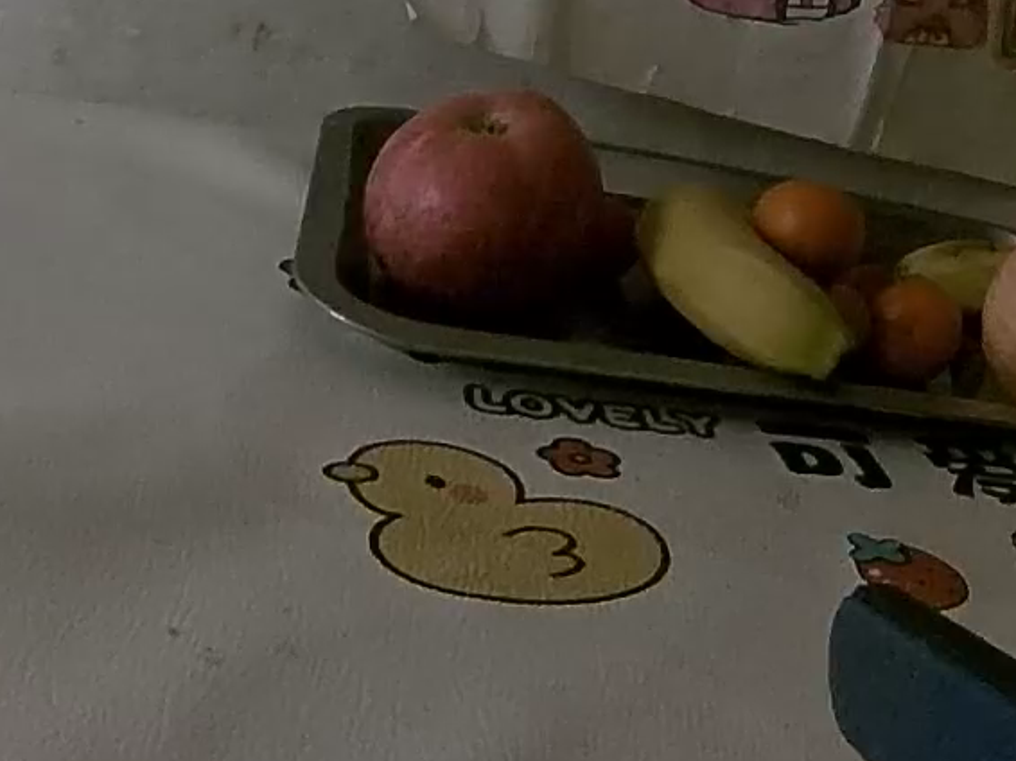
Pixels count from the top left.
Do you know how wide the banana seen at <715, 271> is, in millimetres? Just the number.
29

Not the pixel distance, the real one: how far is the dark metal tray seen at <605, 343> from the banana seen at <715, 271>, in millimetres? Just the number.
35

